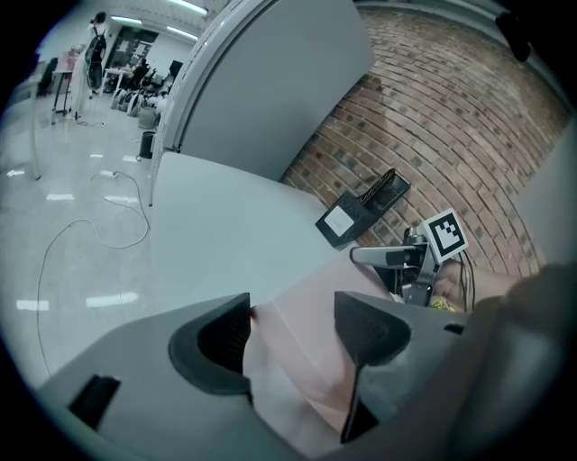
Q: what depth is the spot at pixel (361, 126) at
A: Approximately 49.2cm.
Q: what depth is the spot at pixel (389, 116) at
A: Approximately 40.6cm.
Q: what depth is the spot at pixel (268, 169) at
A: Approximately 61.5cm.
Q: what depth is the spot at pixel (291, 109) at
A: Approximately 42.2cm.
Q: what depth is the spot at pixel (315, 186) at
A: Approximately 65.8cm.
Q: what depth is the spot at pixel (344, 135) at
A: Approximately 54.4cm.
